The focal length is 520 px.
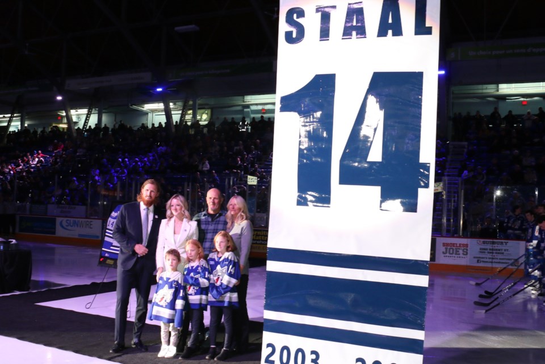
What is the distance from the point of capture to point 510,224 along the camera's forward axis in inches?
526

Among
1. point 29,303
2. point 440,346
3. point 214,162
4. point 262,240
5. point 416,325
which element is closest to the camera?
point 416,325

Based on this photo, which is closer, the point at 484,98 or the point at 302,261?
the point at 302,261

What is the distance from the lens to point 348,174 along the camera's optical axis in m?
2.00

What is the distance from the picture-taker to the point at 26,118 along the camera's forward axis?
121ft

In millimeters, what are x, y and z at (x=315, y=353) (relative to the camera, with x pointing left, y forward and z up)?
(-168, 1997, -663)

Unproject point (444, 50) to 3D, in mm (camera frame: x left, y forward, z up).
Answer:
(-6599, 19797, 5028)

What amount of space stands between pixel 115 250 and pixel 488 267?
9905mm

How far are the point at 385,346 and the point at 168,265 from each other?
3602 millimetres

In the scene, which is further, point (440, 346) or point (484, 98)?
point (484, 98)

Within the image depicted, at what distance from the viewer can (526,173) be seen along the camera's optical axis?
48.5 feet

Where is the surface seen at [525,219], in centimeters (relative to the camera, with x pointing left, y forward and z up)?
(-654, 1332, -96)

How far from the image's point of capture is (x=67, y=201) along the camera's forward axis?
63.0 ft

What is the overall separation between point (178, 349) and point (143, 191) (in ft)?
5.45

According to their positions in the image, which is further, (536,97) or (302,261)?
(536,97)

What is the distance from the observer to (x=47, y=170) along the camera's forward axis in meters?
23.8

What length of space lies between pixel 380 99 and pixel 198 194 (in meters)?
14.3

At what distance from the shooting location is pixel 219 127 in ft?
81.5

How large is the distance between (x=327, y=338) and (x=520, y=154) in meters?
16.7

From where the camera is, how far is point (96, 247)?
56.6 feet

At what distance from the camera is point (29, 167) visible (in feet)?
84.4

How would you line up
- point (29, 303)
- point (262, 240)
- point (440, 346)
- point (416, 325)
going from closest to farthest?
point (416, 325) → point (440, 346) → point (29, 303) → point (262, 240)

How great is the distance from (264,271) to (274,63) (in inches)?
423
